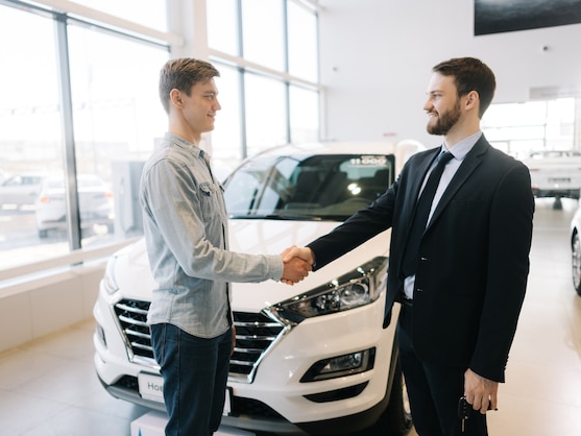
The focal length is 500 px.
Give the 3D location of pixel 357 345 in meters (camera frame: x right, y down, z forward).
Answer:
(0.26, 0.50, 1.99)

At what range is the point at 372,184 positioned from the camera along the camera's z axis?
321 centimetres

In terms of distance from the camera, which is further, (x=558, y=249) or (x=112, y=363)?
(x=558, y=249)

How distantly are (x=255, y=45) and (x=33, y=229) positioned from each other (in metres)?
6.44

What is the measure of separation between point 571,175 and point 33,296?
9.86 meters

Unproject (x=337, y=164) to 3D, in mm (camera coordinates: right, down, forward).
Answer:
(313, -358, 3365)

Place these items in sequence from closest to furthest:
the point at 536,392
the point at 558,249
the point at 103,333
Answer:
1. the point at 103,333
2. the point at 536,392
3. the point at 558,249

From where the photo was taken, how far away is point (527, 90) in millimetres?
11492

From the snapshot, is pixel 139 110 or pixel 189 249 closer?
pixel 189 249

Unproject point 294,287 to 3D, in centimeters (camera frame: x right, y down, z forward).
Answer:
(2, 29, 208)

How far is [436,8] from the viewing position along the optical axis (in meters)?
12.0

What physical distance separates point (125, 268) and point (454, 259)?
1603 mm

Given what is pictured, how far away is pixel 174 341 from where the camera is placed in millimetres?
1528

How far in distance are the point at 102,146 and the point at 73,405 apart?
3266mm

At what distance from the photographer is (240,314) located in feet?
6.64

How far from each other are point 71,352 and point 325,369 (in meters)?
2.49

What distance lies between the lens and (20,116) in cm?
445

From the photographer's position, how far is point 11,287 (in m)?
3.96

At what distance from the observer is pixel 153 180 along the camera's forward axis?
56.9 inches

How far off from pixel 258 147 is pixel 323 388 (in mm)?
8289

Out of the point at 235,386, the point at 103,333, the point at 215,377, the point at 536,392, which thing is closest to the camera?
the point at 215,377

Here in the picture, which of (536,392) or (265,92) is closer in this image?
(536,392)

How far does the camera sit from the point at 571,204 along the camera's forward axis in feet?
43.4
